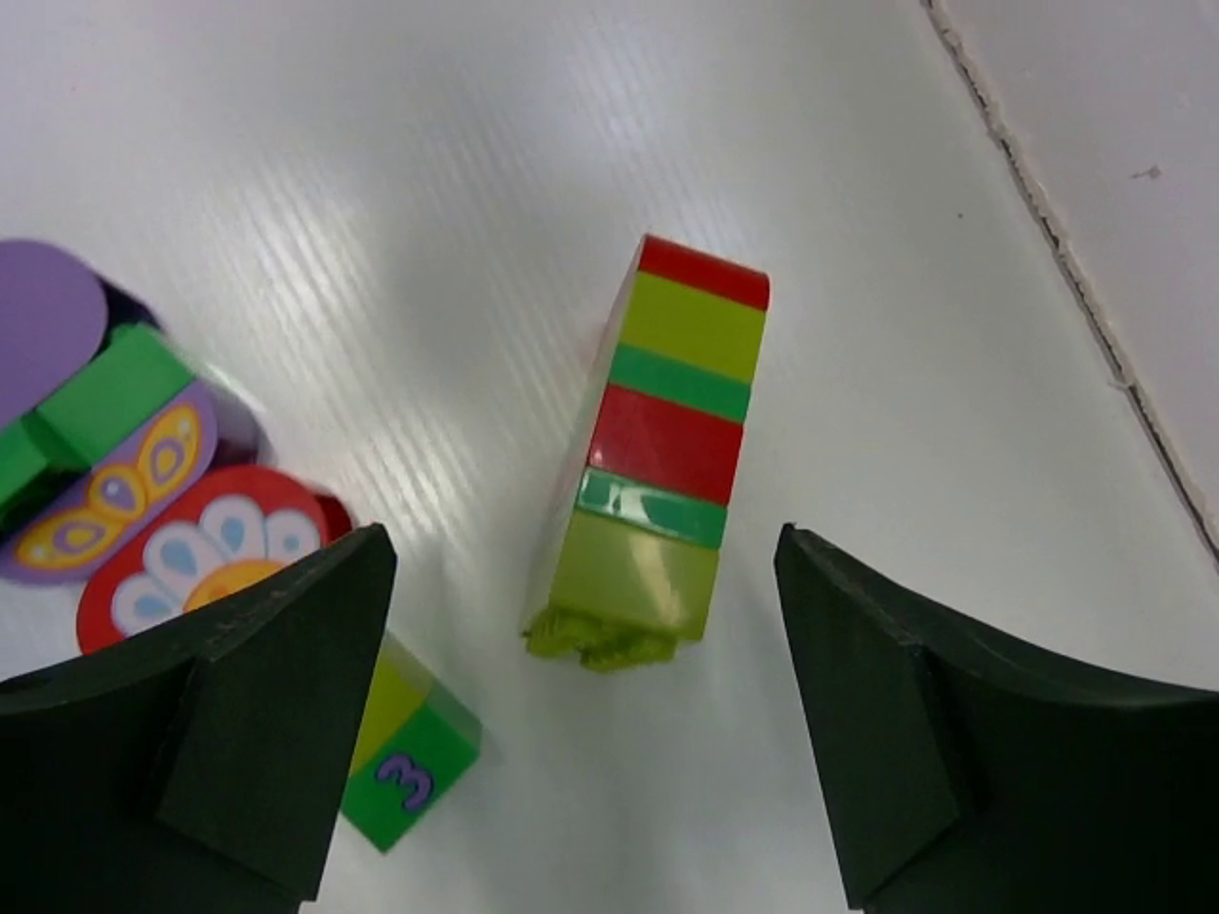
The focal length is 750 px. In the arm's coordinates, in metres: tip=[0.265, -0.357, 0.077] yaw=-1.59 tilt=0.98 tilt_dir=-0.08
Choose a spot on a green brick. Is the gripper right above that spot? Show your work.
Green brick: pixel (637, 370)
Where the gripper would land: (582, 550)
Offset right in the picture ≈ 0.012 m
Offset up in the picture ≈ 0.038 m
Picture right, in the arm's axes = (cos(yaw), sin(yaw)) = (cos(-1.59), sin(-1.59)) = (-0.019, -1.000)
Picture up, in the arm's axes = (-sin(yaw), cos(yaw)) = (1.000, -0.019)
Move = offset right · picture right + offset up · picture up = 0.012 · (-0.019, -1.000) + 0.038 · (1.000, -0.019) = (0.038, -0.013) m
New position = tip + move = (0.265, -0.357) + (0.038, -0.013) = (0.303, -0.370) m
Distance to move = √(0.038² + (-0.013)²) = 0.040 m
Lined up (within 0.02 m)? 0.040 ≥ 0.02, so no
